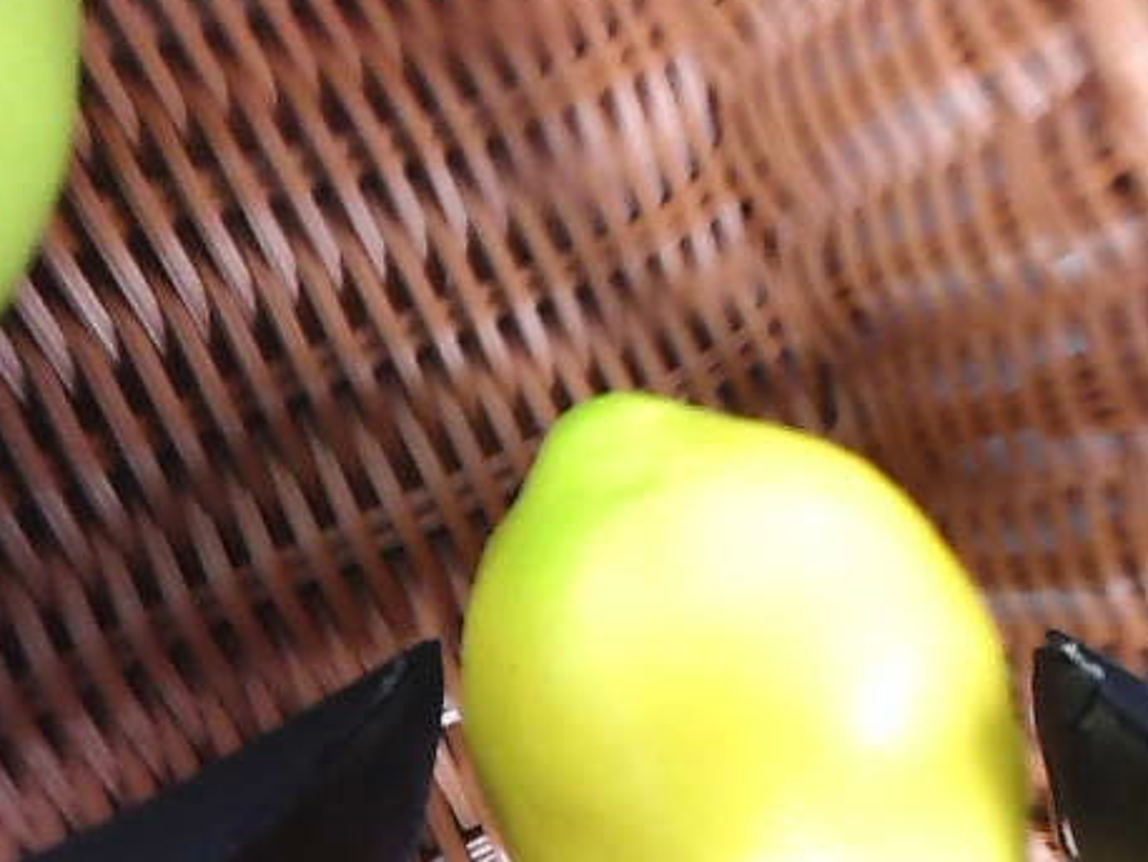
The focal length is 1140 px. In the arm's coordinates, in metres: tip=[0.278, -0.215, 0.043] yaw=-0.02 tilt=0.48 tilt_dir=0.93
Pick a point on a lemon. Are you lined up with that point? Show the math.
Lemon: pixel (750, 722)
Going straight down, the gripper lands at: (742, 674)
Gap right in the picture ≈ -0.007 m
Gap up in the picture ≈ 0.001 m
Picture right, in the arm's axes = (cos(yaw), sin(yaw)) = (cos(-0.02), sin(-0.02)) = (1.000, -0.020)
Picture up, in the arm's axes = (-sin(yaw), cos(yaw)) = (0.020, 1.000)
Move = gap right · picture right + gap up · picture up = -0.007 · (1.000, -0.020) + 0.001 · (0.020, 1.000) = (-0.007, 0.001) m
Target = tip + move = (0.278, -0.215) + (-0.007, 0.001) = (0.271, -0.214) m
Length of the move = √((-0.007)² + 0.001²) = 0.007 m
Lined up (within 0.02 m)? 0.007 < 0.02, so yes
